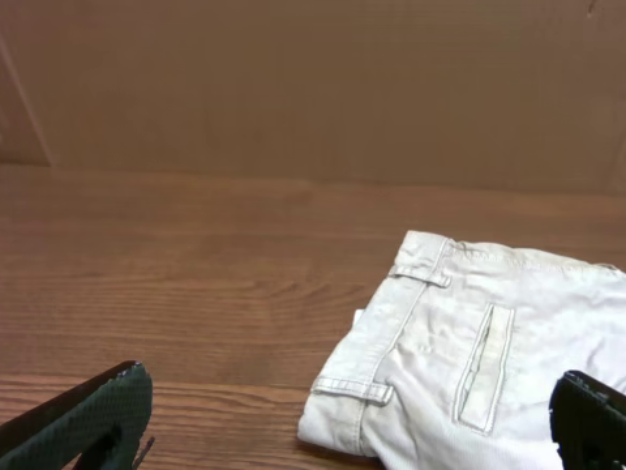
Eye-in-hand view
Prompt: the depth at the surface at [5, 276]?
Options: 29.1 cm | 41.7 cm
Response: 41.7 cm

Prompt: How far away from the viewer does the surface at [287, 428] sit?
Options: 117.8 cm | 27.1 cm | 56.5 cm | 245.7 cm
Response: 27.1 cm

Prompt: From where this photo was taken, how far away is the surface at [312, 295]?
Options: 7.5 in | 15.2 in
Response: 15.2 in

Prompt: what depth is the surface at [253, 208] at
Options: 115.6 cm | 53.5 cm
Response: 53.5 cm

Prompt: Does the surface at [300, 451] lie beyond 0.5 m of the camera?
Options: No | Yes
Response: No

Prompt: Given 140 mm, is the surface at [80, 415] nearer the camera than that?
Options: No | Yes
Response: Yes

